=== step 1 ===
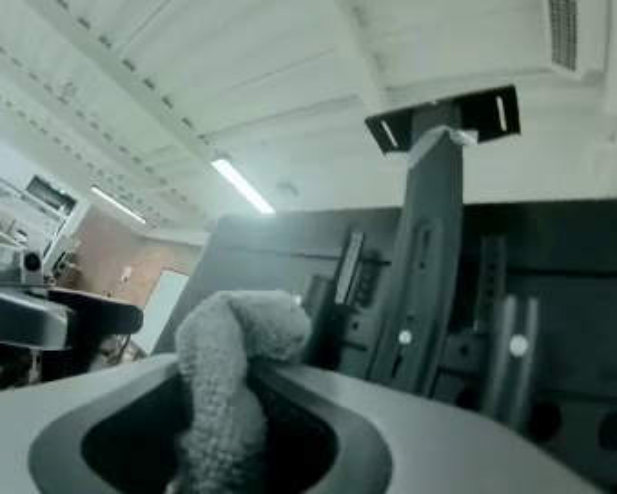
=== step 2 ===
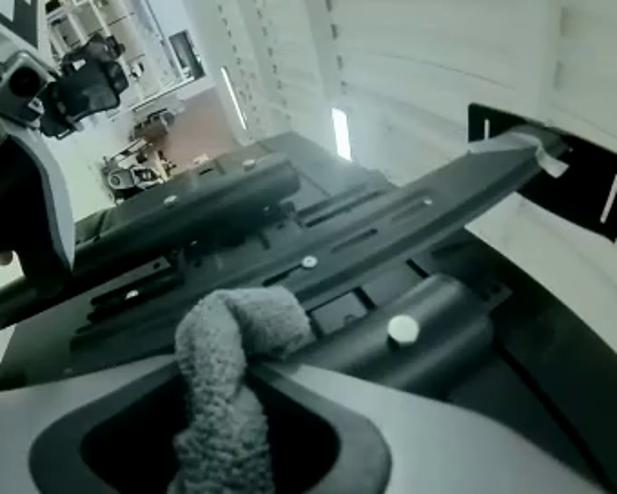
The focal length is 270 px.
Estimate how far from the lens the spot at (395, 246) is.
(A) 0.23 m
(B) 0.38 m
A

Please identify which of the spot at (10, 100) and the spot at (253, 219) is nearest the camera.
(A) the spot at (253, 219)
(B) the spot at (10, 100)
B

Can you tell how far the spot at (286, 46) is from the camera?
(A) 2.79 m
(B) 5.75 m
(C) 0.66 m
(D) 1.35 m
A

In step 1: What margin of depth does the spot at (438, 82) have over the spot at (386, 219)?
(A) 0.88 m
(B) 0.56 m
A

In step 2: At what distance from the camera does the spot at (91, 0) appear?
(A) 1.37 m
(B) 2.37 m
B

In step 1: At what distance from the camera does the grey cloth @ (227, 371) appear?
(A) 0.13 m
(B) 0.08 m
B

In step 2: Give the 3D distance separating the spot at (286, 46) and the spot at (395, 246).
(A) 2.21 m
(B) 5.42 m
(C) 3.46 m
C

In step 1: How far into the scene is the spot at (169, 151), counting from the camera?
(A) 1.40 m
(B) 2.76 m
B

